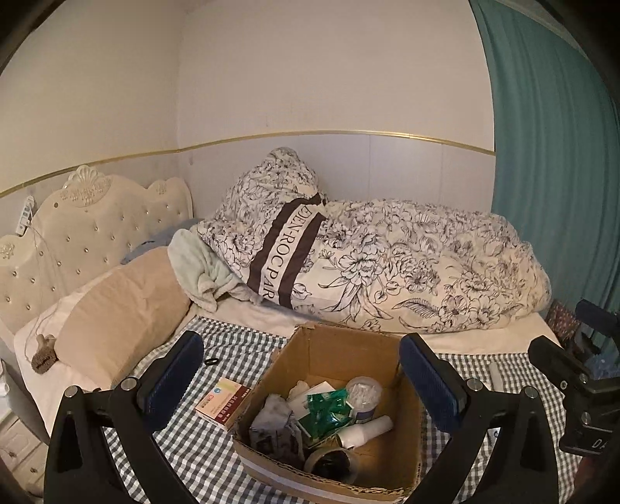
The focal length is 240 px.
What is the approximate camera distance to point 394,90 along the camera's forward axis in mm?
937

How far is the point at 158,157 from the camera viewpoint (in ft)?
4.36

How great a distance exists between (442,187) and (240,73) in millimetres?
1407

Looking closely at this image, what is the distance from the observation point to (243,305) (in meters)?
0.76

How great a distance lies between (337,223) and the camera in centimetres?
73.9

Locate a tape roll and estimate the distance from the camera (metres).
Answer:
(331, 463), 0.265 metres

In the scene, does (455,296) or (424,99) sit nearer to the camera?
(455,296)

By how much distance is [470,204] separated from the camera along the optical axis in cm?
103.8

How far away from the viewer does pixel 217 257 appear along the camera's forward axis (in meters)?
0.77

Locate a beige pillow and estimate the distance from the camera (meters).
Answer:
(124, 310), 0.515 meters

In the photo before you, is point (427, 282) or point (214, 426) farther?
point (427, 282)

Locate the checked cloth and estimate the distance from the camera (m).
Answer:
(217, 458), 0.300 m

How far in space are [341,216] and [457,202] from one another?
0.74 metres

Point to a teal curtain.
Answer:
(554, 155)

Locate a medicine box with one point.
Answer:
(221,403)

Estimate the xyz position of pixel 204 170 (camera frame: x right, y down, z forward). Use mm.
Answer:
(-676, -672, 1494)

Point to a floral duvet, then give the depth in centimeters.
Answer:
(407, 268), 60.4 centimeters

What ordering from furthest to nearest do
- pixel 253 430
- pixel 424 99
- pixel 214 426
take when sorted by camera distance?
1. pixel 424 99
2. pixel 214 426
3. pixel 253 430

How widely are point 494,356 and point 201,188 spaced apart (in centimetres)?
183.9

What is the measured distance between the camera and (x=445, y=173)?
3.379 ft

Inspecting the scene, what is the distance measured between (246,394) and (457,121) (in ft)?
4.77

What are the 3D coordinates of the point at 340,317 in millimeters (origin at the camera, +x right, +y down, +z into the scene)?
(103, 132, 601)

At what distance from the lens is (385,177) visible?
1.16m
